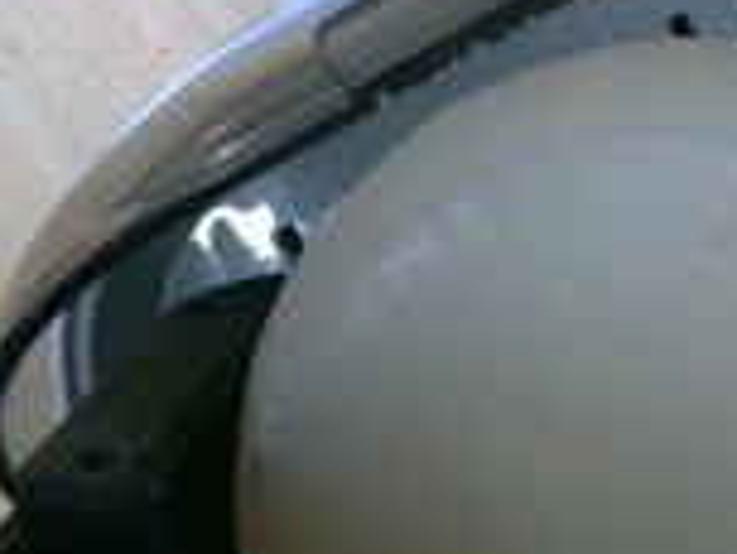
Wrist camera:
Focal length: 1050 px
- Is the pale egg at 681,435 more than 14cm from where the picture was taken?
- no
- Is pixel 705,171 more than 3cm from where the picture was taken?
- yes
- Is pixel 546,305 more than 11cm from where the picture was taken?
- no
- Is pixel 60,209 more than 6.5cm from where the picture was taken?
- yes
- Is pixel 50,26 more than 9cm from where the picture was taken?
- yes
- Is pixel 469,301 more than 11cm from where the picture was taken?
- no
